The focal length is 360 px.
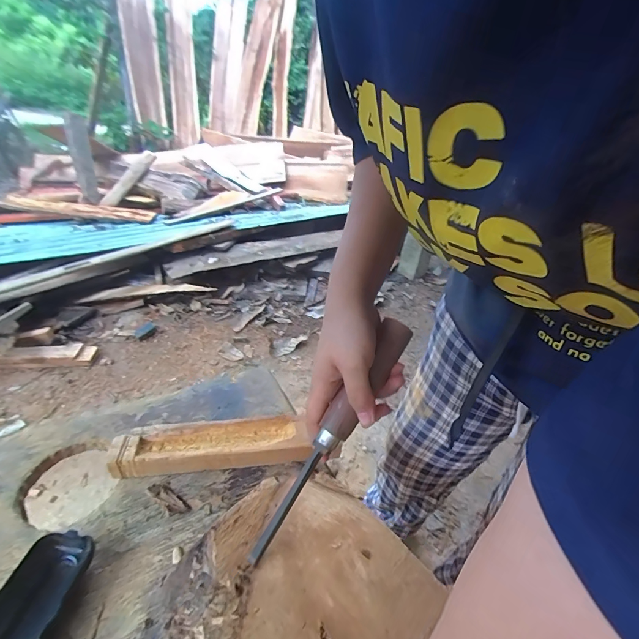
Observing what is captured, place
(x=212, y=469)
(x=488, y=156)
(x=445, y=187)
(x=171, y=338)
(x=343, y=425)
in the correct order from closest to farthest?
(x=488, y=156), (x=445, y=187), (x=343, y=425), (x=212, y=469), (x=171, y=338)

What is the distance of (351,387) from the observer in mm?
302

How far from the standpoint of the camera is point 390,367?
0.336 metres

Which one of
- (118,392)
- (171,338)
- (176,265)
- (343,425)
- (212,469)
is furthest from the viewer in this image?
(176,265)

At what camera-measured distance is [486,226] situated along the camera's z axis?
0.186 metres

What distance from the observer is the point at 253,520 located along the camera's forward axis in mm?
348

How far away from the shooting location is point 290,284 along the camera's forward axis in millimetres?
2177

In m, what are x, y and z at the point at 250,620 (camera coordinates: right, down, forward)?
(-0.055, 0.241, 0.285)

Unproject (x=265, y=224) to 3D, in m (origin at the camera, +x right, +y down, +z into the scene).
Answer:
(-0.372, -0.662, 2.471)

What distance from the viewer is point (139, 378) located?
4.872 feet

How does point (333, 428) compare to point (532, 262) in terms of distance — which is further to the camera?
point (333, 428)

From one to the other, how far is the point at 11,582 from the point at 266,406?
0.289m

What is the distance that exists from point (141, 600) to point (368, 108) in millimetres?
434

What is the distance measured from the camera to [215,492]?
39.1cm

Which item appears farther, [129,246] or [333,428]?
[129,246]

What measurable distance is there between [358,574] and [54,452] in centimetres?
37.3

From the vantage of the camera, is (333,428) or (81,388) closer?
(333,428)

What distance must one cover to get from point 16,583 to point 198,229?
2.227m

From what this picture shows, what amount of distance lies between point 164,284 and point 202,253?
0.294m

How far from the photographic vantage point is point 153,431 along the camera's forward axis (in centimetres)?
41.6

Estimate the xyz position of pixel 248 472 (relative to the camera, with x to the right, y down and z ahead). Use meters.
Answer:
(-0.083, 0.177, 0.412)

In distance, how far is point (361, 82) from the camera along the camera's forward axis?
0.231 meters

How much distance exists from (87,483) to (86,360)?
2.064ft
